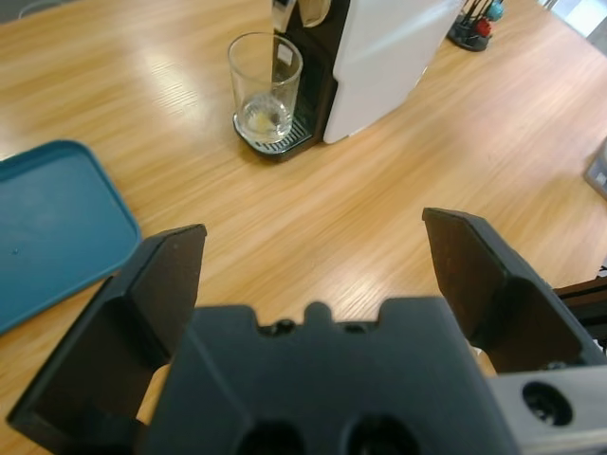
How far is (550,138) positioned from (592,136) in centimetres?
12.4

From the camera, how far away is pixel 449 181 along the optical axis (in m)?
0.407

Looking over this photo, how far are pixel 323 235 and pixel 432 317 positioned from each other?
0.928ft

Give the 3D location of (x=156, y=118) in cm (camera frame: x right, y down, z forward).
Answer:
(-19.2, -16.0, 35.1)

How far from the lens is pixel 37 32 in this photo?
1.199 feet

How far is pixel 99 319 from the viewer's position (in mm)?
67

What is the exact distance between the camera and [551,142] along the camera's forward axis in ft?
1.601

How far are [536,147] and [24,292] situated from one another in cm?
71.5

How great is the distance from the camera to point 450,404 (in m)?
0.042

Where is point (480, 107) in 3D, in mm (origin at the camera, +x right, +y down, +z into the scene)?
(295, -239, 485)

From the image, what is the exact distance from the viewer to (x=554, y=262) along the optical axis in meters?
0.389

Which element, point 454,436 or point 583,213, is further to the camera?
point 583,213

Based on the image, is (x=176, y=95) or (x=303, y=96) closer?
(x=303, y=96)

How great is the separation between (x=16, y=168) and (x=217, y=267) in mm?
237

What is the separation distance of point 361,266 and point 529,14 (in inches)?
33.29

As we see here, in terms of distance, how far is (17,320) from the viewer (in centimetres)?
23.7

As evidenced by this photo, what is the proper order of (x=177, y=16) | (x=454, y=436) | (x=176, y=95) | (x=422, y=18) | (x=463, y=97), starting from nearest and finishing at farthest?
1. (x=454, y=436)
2. (x=422, y=18)
3. (x=176, y=95)
4. (x=177, y=16)
5. (x=463, y=97)

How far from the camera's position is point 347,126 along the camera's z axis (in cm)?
37.5

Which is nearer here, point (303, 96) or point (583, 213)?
point (303, 96)

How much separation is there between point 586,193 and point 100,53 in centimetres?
76.7

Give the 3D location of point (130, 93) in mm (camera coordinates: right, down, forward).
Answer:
(-229, -195, 358)

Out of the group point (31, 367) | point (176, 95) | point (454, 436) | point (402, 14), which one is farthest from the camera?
point (176, 95)

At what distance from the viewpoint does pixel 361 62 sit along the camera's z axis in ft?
0.920
